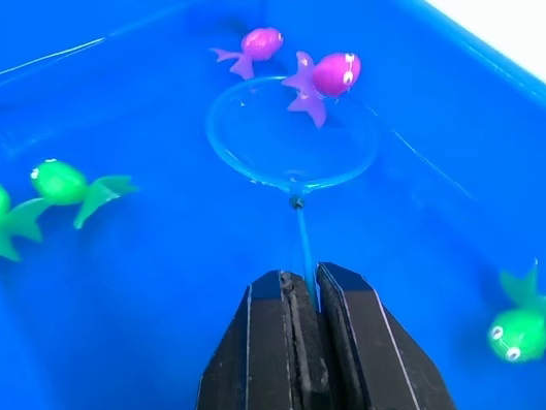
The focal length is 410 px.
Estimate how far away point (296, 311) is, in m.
0.07
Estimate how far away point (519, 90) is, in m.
0.13
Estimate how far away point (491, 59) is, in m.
0.14
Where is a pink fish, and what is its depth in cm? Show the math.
Pixel: (328, 75)
Opposite edges: (299, 111), (334, 54)
Size in the image = √((334 - 299)² + (111 - 54)²) = 67 px
True size ≈ 2.8 cm
Depth = focal length · true size / size in the image = 410 · 2.8 / 67 = 17.1 cm
